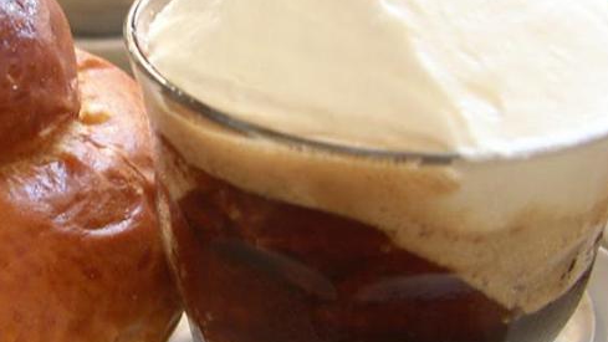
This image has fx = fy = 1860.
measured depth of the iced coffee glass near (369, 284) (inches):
13
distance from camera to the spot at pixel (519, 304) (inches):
13
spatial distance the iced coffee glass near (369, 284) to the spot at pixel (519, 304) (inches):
1
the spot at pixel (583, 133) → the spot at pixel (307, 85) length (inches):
2
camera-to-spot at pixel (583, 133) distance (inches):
12
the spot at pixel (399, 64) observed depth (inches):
12
